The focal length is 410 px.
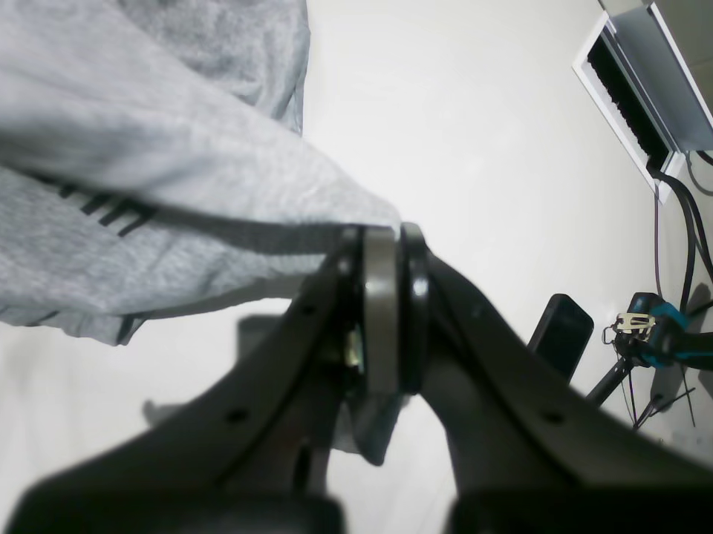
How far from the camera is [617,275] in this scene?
1.667 ft

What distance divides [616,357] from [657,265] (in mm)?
154

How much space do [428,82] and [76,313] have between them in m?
0.320

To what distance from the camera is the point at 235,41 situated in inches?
11.13

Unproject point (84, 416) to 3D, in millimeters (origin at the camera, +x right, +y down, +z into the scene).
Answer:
(-169, 94, 267)

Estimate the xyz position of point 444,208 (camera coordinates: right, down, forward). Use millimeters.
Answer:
(83, -55, 378)

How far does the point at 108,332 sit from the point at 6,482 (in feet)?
0.330

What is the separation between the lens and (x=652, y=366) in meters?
0.515

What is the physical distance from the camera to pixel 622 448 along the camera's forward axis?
0.050 meters

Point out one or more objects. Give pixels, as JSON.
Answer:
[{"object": "fabric", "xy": [135, 185]}]

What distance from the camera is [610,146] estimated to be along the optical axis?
1.594 feet

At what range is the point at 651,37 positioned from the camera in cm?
44.8

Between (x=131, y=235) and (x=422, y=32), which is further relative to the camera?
(x=422, y=32)

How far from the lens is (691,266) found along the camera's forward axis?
596 millimetres

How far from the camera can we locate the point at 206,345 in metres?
0.295

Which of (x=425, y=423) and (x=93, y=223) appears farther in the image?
(x=425, y=423)

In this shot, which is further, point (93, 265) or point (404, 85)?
point (404, 85)

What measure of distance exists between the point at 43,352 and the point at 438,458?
1.080ft
